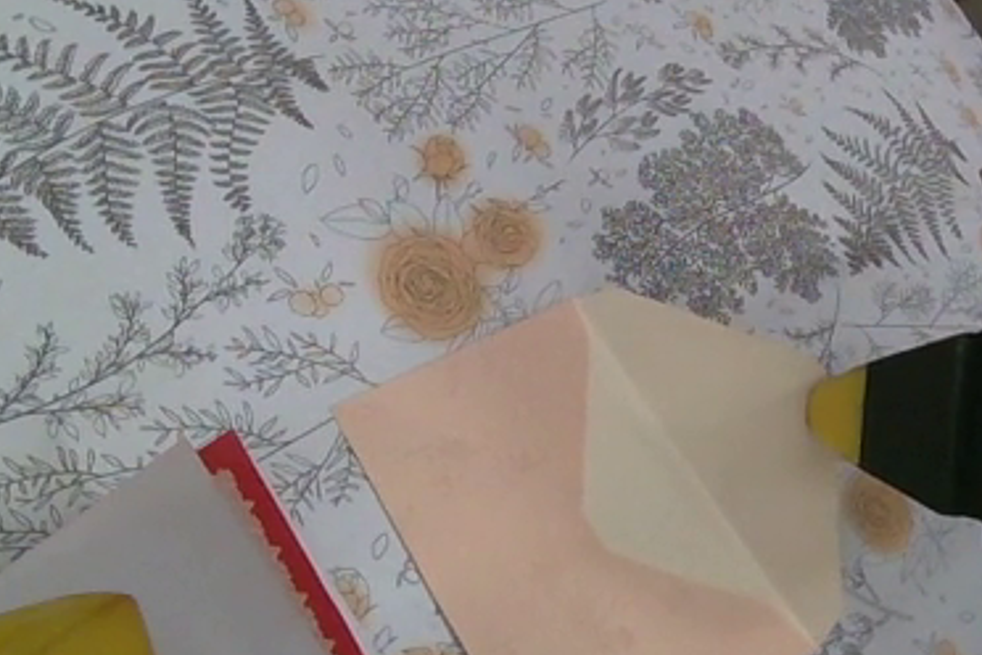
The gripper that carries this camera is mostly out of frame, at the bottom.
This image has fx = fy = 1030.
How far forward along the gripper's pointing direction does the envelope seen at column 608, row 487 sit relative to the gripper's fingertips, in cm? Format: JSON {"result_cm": 23.5}
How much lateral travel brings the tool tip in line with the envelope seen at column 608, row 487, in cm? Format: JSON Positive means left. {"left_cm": 1.5}
